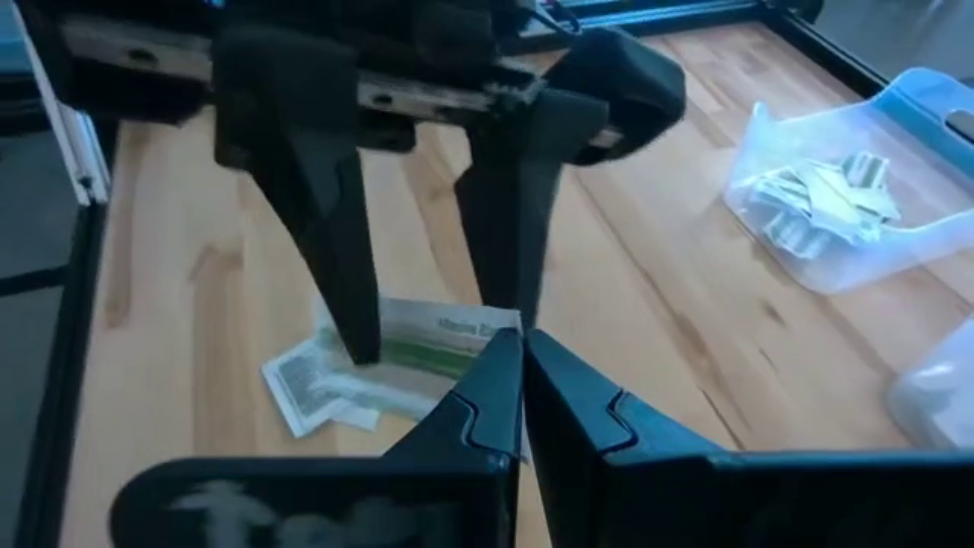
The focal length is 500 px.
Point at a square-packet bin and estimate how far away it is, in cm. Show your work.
Pixel: (891, 127)
Edge pixels: (840, 109), (879, 278)
Size in pixels = sqrt((879 - 840)^2 + (278 - 109)^2) = 173 px
Physical size ≈ 14.4 cm
Depth = focal length * physical size / size in pixels = 500 * 14.4 / 173 = 41.6 cm
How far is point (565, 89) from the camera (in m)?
0.17
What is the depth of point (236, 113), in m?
0.12
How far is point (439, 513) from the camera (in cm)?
3.4
